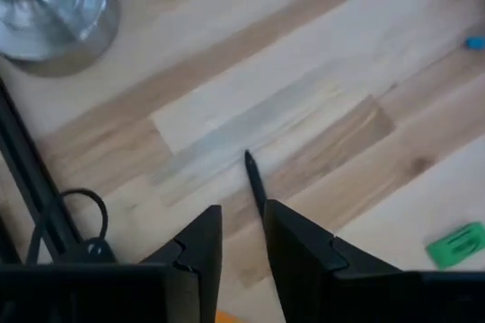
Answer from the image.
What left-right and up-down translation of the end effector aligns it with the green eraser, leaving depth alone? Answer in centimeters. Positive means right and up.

+18.0, -9.1

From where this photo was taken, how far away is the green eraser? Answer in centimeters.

23.5

